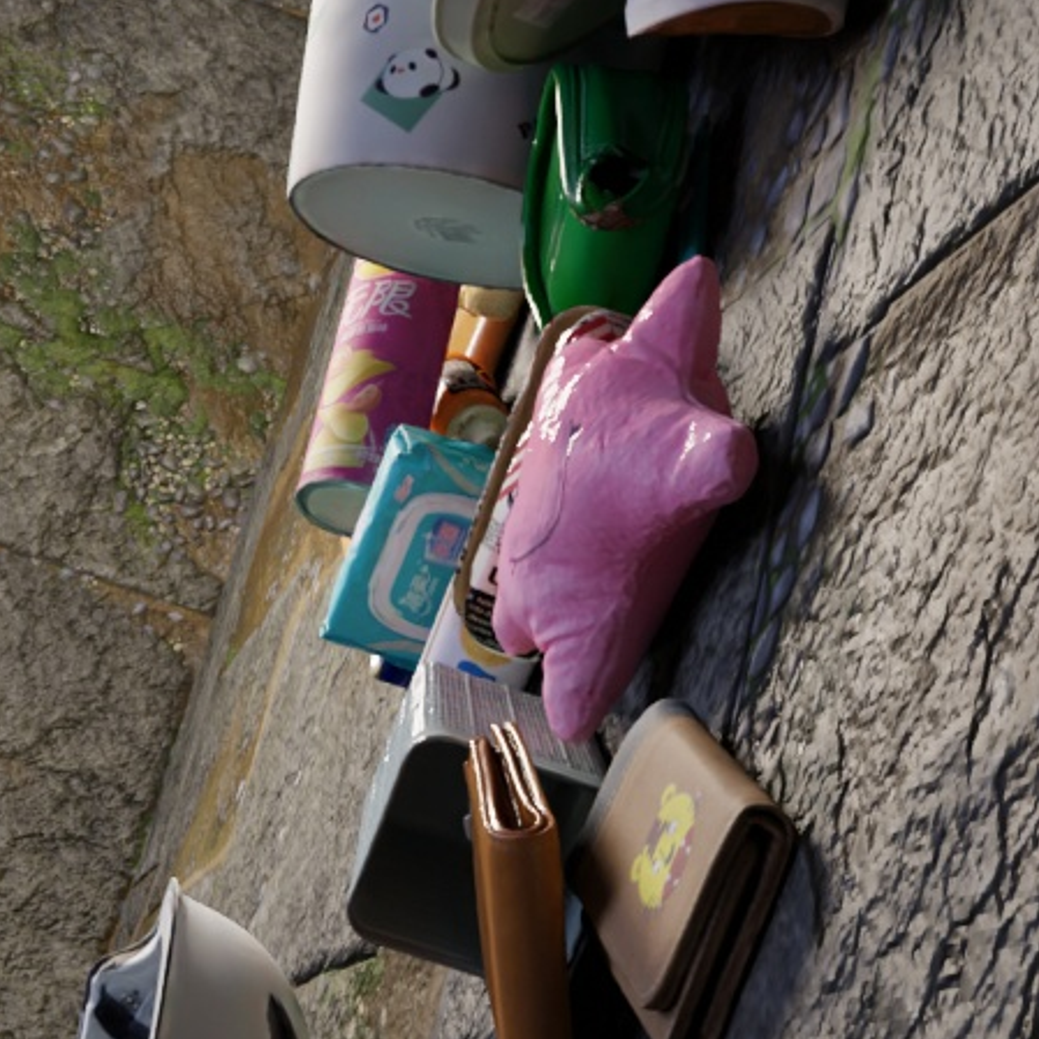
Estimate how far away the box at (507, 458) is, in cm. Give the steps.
Edges: (584, 307), (480, 670)
Real span across the line of sight ≈ 17.3 cm
Span in the image = sqrt((584 - 480)^2 + (670 - 307)^2) = 378 px
Focal length ≈ 2120 px
Distance from the camera = focal length * real span / span in the image = 2120 * 17.3 / 378 = 97.0 cm
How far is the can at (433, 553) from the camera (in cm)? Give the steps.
Edges: (403, 426), (403, 684)
Real span across the line of sight ≈ 14.7 cm
Span in the image = 684 - 426 = 258 px
Distance from the camera = focal length * real span / span in the image = 2120 * 14.7 / 258 = 120.8 cm
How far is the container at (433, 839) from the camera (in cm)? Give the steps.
Edges: (523, 693), (422, 960)
Real span across the line of sight ≈ 11.6 cm
Span in the image = sqrt((523 - 422)^2 + (960 - 693)^2) = 285 px
Distance from the camera = focal length * real span / span in the image = 2120 * 11.6 / 285 = 86.3 cm
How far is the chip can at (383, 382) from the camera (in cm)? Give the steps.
Edges: (408, 274), (341, 537)
Real span across the line of sight ≈ 16.3 cm
Span in the image = sqrt((408 - 341)^2 + (537 - 274)^2) = 271 px
Distance from the camera = focal length * real span / span in the image = 2120 * 16.3 / 271 = 127.5 cm
